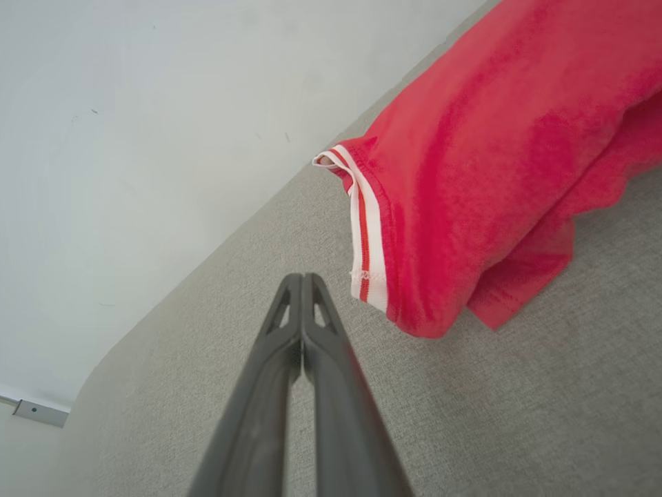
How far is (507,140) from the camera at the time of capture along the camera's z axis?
0.415ft

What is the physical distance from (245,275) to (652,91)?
30.7cm

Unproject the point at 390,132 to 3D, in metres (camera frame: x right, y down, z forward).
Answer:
(0.033, -0.065, 0.191)

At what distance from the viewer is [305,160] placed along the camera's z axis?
0.59m

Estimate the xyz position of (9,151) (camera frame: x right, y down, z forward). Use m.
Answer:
(-0.519, -0.157, 0.499)

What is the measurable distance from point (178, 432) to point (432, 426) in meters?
0.21

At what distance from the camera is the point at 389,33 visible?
19.11 inches

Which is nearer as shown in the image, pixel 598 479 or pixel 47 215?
pixel 598 479

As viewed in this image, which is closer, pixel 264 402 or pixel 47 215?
pixel 264 402

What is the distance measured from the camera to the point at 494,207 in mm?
127

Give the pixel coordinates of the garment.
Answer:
(492, 159)

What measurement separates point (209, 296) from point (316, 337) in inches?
12.57

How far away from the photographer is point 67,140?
1.656 feet

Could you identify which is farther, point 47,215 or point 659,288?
point 47,215

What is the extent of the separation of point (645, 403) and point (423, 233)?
9.6cm

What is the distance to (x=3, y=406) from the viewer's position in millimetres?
845

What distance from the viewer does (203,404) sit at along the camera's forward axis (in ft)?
0.86

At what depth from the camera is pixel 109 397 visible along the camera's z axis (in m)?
0.41
